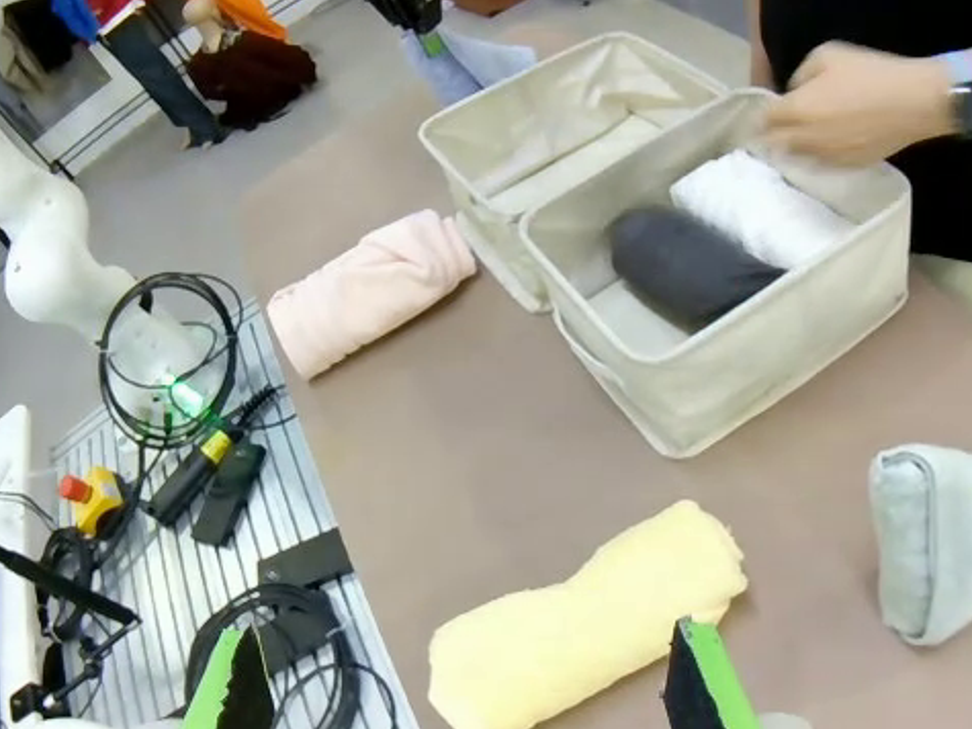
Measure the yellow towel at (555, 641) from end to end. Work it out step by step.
True size ~ 24.1 cm
Opposite edges: (432, 706), (737, 547)
Apparent size = sqrt((737 - 432)**2 + (706 - 547)**2) = 344 px
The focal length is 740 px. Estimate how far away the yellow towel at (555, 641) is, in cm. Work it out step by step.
Distance from the camera = focal length * true size / apparent size = 740 * 24.1 / 344 = 51.8 cm
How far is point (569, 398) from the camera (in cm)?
68.1
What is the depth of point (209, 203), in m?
3.020
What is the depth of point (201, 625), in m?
0.848
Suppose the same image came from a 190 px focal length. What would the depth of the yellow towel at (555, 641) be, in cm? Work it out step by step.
Distance from the camera = focal length * true size / apparent size = 190 * 24.1 / 344 = 13.3 cm
